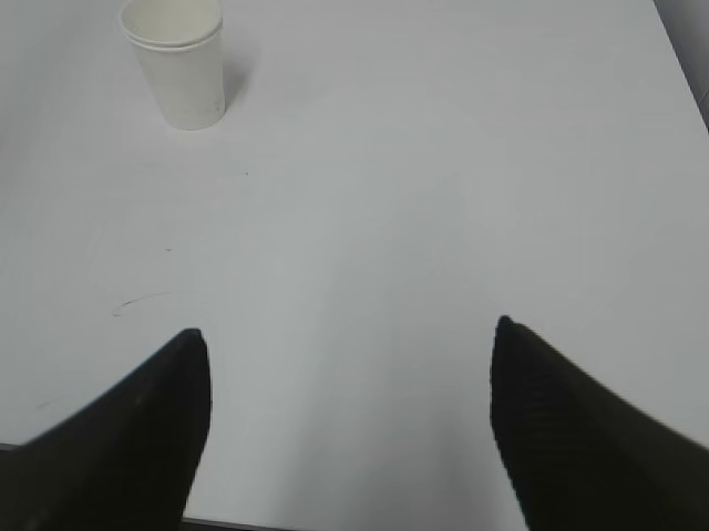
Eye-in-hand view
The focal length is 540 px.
estimated 3D distance, the surface at (304,379) to the cup near (177,61): 248 millimeters
Euclidean distance the surface at (201,409) to the surface at (39,475): 45 millimeters
the surface at (39,475) depth estimate: 68 millimeters
farther of the surface at (578,114) and the surface at (154,253): the surface at (578,114)
depth at the cup near (177,61): 400 millimeters
nearer the camera, the surface at (284,451) or the surface at (201,409): the surface at (201,409)
